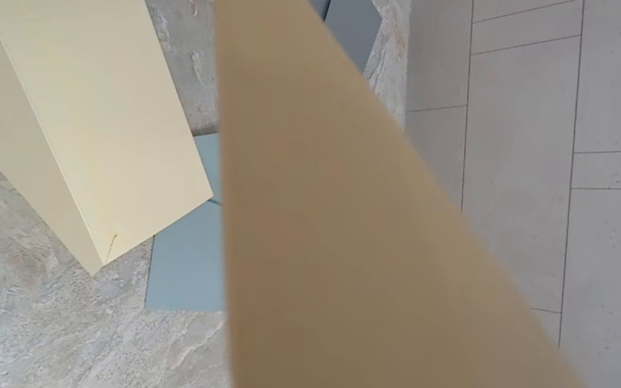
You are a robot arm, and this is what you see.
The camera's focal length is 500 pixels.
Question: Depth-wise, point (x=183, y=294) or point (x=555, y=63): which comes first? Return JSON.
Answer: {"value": "point (x=183, y=294)"}

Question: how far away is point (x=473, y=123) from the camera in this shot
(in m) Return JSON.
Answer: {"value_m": 0.699}

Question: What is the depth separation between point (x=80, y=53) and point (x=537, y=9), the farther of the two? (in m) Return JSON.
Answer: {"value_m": 0.323}

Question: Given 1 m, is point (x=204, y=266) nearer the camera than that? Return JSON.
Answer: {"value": true}

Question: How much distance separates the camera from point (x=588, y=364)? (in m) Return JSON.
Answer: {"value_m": 0.617}

